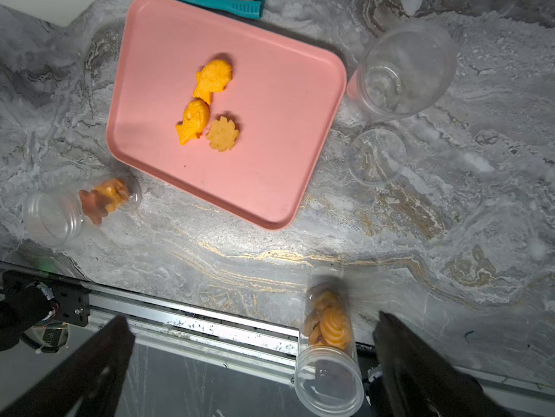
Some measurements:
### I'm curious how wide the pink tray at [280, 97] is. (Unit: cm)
I'd put it at 31.0 centimeters.

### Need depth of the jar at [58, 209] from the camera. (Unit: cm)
Estimated at 29.0 centimeters.

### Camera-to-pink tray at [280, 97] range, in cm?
Around 32.2 centimeters.

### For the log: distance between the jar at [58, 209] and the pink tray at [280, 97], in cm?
Around 29.3 centimeters.

